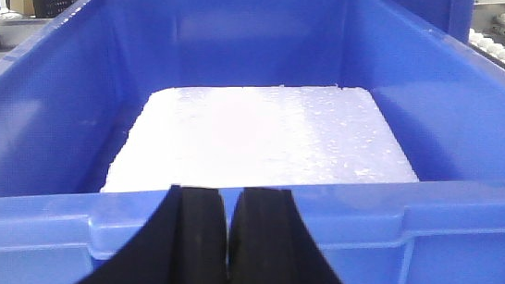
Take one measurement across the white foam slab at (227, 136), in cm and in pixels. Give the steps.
Actual size ≈ 24.3 cm
Endpoints: (126, 140), (391, 131)
Apparent size = sqrt((391 - 126)^2 + (140 - 131)^2) = 265 px
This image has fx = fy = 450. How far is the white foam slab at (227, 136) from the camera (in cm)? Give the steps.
Depth = focal length * actual size / apparent size = 450 * 24.3 / 265 = 41.3 cm
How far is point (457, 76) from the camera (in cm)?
32.2
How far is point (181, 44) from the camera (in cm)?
62.6
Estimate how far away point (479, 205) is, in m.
0.19
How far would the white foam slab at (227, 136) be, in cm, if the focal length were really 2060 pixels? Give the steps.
Depth = focal length * actual size / apparent size = 2060 * 24.3 / 265 = 188.9 cm
